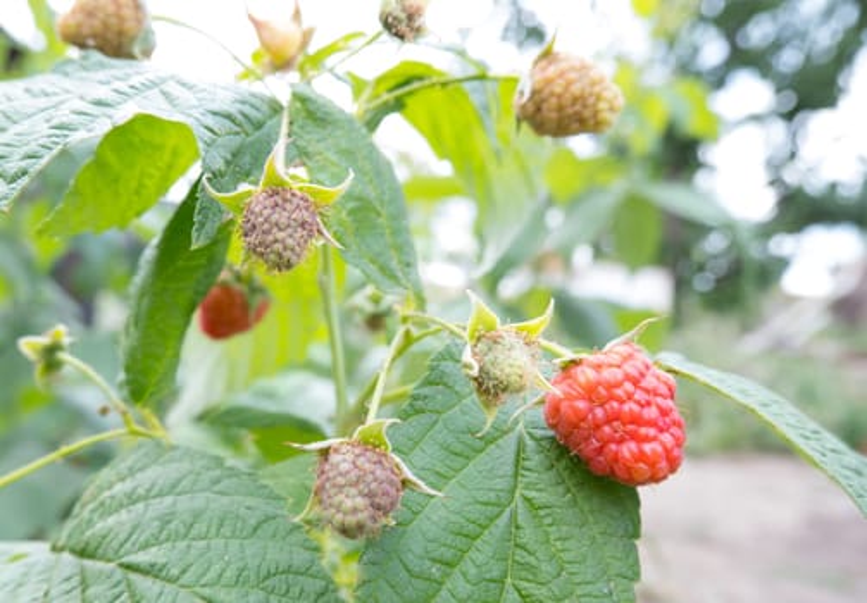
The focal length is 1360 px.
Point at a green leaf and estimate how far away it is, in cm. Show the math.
Position in the image: (166, 304)
Opposite edges: (135, 402), (193, 190)
Apparent size = √((193 − 135)² + (402 − 190)²) = 220 px
True size ≈ 3.7 cm
Depth = focal length × true size ÷ apparent size = 1360 × 3.7 ÷ 220 = 22.9 cm
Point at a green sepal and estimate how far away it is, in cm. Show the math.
Position in the image: (45, 352)
Opposite edges: (37, 383), (59, 324)
Apparent size = √((59 − 37)² + (383 − 324)²) = 63 px
True size ≈ 1.1 cm
Depth = focal length × true size ÷ apparent size = 1360 × 1.1 ÷ 63 = 23.7 cm
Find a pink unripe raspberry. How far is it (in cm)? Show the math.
Position in the image: (357, 488)
Opposite edges: (355, 441), (359, 536)
Apparent size = √((359 − 355)² + (536 − 441)²) = 95 px
True size ≈ 1.3 cm
Depth = focal length × true size ÷ apparent size = 1360 × 1.3 ÷ 95 = 18.6 cm
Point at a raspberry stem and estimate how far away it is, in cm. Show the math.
Position in the image: (335, 338)
Opposite edges: (324, 245), (345, 431)
Apparent size = √((345 − 324)² + (431 − 245)²) = 187 px
True size ≈ 3.3 cm
Depth = focal length × true size ÷ apparent size = 1360 × 3.3 ÷ 187 = 24.0 cm
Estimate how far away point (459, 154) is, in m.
0.27
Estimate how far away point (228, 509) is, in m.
0.21
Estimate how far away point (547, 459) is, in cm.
20.3
